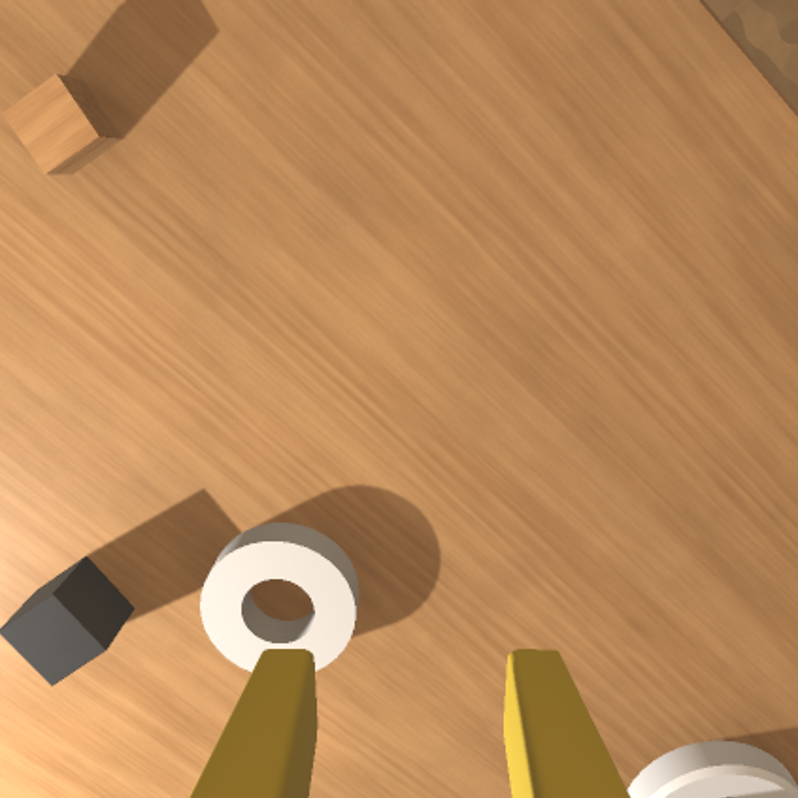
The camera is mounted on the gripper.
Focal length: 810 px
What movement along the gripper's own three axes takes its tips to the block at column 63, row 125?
I'd say 12.1 centimeters to the left, 7.0 centimeters up and 21.6 centimeters forward.

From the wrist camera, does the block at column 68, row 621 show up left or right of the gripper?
Pretty sure it's left.

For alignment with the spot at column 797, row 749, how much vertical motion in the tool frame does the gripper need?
Shift 21.4 centimeters down to line up.

